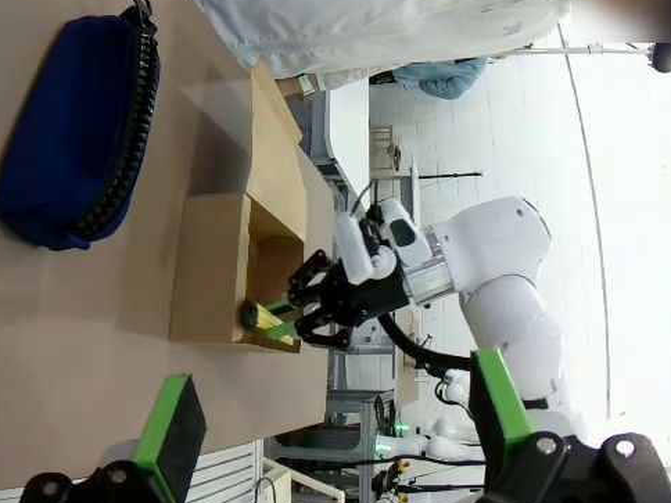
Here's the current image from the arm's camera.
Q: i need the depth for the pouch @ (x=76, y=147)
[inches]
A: approx. 14.0 inches
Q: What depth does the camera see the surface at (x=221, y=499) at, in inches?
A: approx. 36.2 inches
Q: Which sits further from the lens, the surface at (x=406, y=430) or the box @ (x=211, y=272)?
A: the surface at (x=406, y=430)
